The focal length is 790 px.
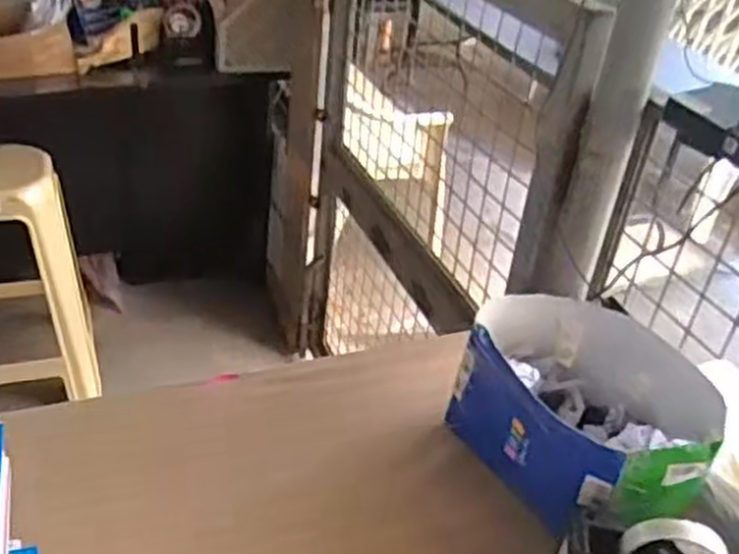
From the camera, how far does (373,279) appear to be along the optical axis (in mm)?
2074

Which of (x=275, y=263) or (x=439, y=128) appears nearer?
(x=439, y=128)

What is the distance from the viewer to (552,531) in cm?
78.7

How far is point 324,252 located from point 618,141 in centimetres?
147.5

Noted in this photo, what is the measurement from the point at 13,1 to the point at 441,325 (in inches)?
65.78

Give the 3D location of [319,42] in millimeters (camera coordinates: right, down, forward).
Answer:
(-139, -652, 2198)

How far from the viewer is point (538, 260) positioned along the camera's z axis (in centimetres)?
124.6

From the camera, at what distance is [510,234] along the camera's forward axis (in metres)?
1.364

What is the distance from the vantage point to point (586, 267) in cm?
118.6

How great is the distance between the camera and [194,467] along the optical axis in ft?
2.924

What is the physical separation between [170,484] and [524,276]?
0.663 meters

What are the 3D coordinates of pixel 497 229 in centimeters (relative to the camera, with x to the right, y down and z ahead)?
(22.6, -8.4, 140.9)

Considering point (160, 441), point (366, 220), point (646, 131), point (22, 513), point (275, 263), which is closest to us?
point (22, 513)

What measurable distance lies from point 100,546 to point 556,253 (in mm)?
758

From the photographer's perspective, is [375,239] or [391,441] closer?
[391,441]

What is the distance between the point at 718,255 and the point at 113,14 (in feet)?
6.729

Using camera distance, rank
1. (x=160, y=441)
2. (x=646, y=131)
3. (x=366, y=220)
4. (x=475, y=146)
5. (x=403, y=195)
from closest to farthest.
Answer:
(x=160, y=441) < (x=646, y=131) < (x=475, y=146) < (x=403, y=195) < (x=366, y=220)

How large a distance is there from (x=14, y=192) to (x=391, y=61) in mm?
1025

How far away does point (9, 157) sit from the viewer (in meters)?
2.181

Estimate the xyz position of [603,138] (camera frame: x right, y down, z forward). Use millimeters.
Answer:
(317, -187, 1088)

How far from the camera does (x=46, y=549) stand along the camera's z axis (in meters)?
0.797

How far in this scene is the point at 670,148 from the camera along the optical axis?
1100 mm

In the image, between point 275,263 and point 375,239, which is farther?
point 275,263
